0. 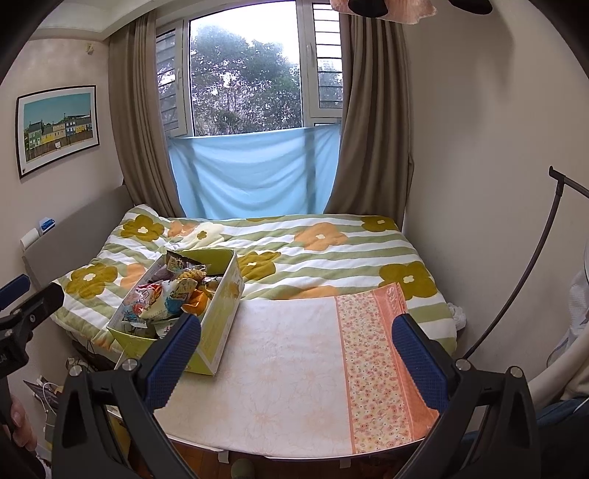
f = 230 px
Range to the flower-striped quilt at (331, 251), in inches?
43.7 in
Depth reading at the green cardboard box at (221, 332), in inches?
16.9 in
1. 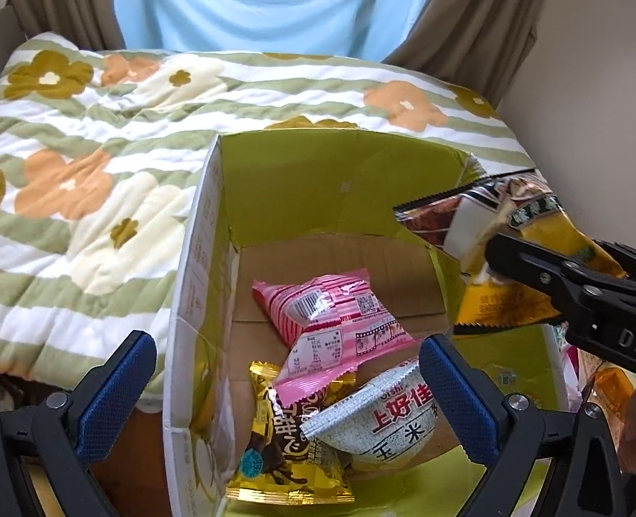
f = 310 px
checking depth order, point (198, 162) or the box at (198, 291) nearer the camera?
The box at (198, 291)
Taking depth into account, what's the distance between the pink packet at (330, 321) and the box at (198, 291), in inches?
3.7 in
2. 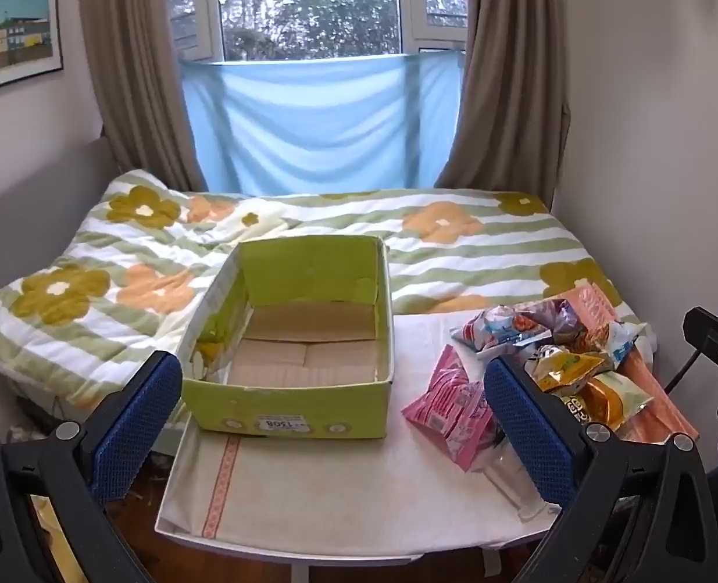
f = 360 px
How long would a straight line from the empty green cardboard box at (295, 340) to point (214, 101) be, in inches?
55.0 in
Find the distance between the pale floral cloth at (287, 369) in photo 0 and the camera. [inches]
16.1 in
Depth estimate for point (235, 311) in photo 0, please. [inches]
21.0 in
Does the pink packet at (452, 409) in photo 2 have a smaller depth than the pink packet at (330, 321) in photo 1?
No
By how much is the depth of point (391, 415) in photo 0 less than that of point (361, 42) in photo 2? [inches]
40.1 in
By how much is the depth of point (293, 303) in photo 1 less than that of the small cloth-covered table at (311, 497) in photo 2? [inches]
4.8 in
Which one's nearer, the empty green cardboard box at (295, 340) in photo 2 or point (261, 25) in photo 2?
The empty green cardboard box at (295, 340) in photo 2
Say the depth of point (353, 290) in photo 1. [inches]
9.3 in
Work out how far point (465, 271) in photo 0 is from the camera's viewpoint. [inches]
30.7 in
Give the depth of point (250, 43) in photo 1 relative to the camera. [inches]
42.4 in
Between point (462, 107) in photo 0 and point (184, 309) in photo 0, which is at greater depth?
Point (462, 107) in photo 0
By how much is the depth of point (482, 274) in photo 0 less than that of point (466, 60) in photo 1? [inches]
16.0 in
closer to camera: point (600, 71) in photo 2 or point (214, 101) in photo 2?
Point (600, 71) in photo 2
